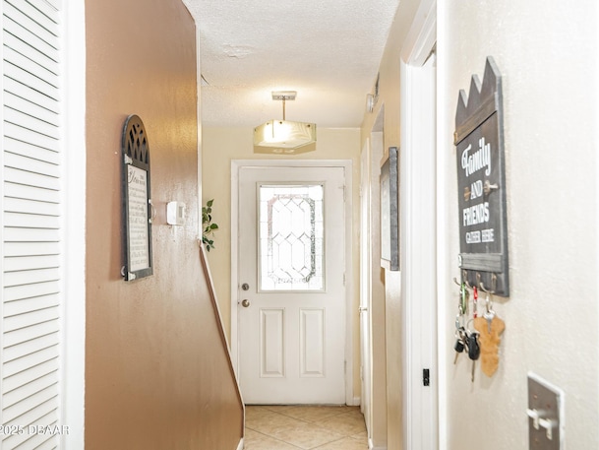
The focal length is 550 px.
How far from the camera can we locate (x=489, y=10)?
40.7 inches

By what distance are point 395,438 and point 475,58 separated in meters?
1.92

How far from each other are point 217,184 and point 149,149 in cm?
292

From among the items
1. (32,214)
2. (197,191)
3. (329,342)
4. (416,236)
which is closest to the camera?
(32,214)

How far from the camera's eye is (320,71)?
323cm

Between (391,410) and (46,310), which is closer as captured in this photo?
(46,310)

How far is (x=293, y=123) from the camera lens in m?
3.26

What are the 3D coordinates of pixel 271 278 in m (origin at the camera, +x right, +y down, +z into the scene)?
(-0.24, 0.46, 4.73)

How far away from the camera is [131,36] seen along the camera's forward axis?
5.45 ft

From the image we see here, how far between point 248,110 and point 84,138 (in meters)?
2.88

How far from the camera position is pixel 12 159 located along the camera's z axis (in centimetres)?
108

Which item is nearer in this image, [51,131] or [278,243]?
[51,131]

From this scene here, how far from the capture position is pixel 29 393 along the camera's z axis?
113 cm

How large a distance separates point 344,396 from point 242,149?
2.29m

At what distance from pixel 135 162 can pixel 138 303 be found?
0.43 m

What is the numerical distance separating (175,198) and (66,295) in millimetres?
950

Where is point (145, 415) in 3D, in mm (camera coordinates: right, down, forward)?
(-487, 599, 1735)

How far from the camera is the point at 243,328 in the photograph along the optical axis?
4.72 metres

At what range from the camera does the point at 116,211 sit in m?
1.51

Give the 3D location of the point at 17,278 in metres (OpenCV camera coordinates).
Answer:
(-0.56, 0.11, 1.09)

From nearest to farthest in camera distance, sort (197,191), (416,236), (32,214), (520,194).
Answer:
(520,194), (32,214), (416,236), (197,191)

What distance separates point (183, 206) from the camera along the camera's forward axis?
217 centimetres

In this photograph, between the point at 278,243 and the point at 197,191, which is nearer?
the point at 197,191
